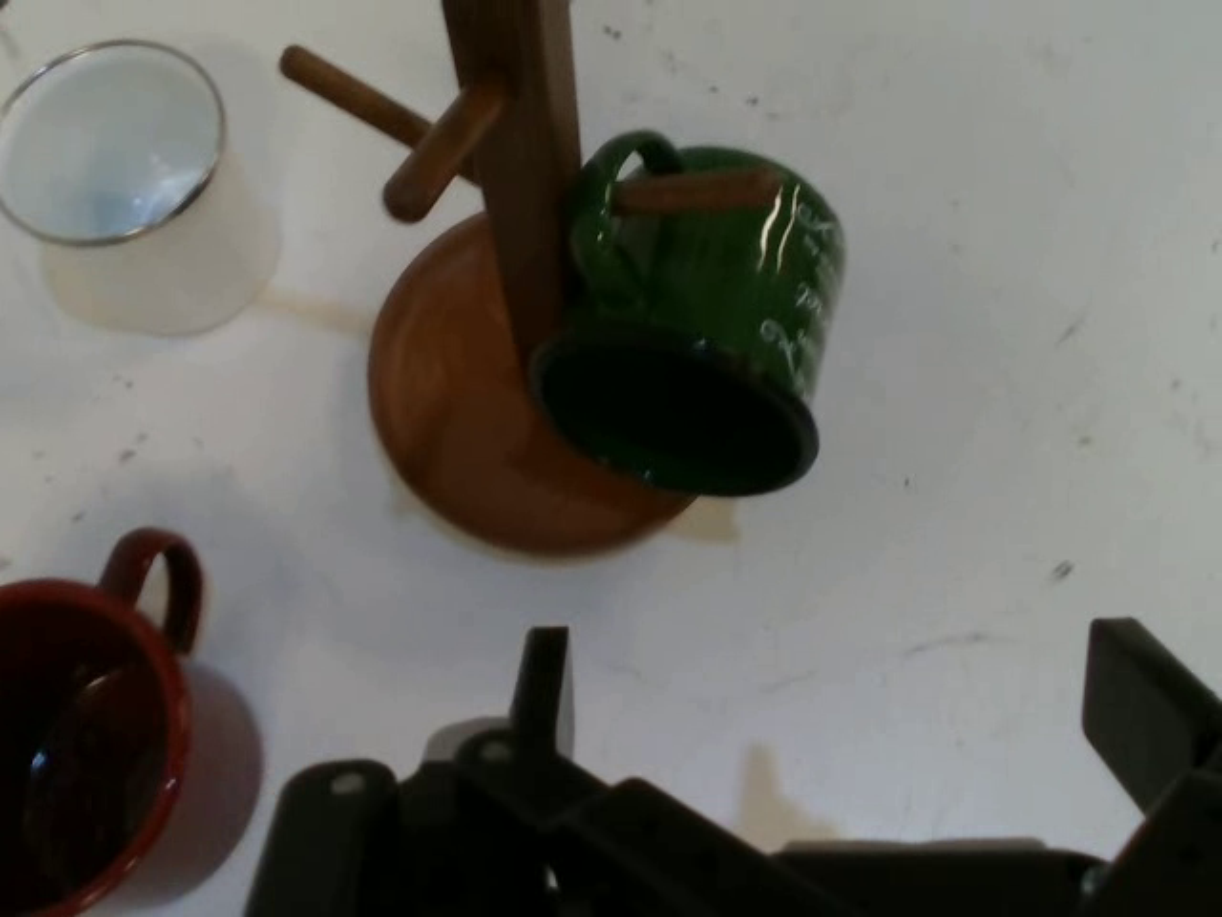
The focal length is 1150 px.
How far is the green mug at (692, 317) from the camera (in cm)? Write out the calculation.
Physical size ≈ 11.2 cm
Edge pixels: (657, 485), (729, 149)
Size in pixels = √((729 − 657)² + (485 − 149)²) = 344 px
Depth = focal length × physical size ÷ size in pixels = 1150 × 11.2 ÷ 344 = 37.4 cm
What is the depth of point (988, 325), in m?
0.466
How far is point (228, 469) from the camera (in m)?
0.460
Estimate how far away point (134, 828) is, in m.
0.407
